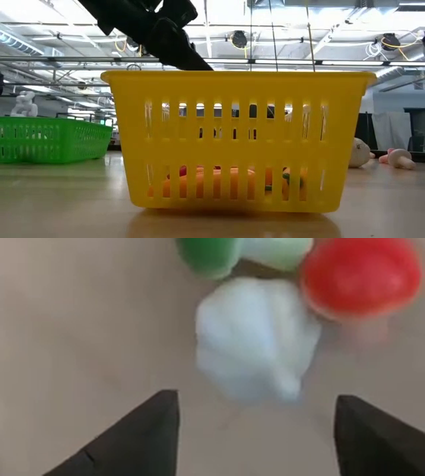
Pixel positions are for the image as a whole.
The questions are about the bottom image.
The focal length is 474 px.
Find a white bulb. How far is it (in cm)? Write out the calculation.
Position in the image: (253, 338)
Edge pixels: (256, 401), (259, 280)
Apparent size = √((259 - 256)² + (401 - 280)²) = 121 px
Actual size ≈ 3.2 cm
Depth = focal length · actual size / apparent size = 474 · 3.2 / 121 = 12.5 cm
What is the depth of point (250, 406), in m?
0.165
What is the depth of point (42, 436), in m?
0.184
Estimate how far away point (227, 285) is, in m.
0.121
